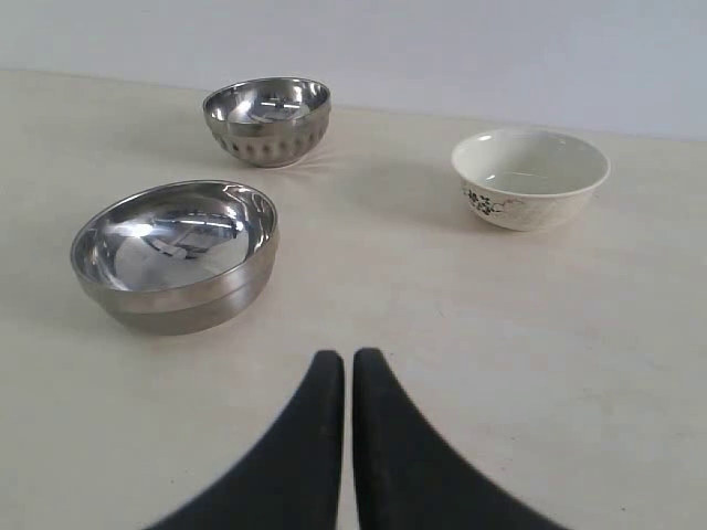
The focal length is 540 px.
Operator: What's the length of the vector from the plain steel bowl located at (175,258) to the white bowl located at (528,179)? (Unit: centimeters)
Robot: 32.5 centimeters
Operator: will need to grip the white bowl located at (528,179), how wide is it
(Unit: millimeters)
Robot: 108 millimeters
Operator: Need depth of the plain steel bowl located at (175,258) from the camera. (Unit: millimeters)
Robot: 423 millimeters
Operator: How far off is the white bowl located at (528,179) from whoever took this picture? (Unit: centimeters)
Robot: 51.5 centimeters
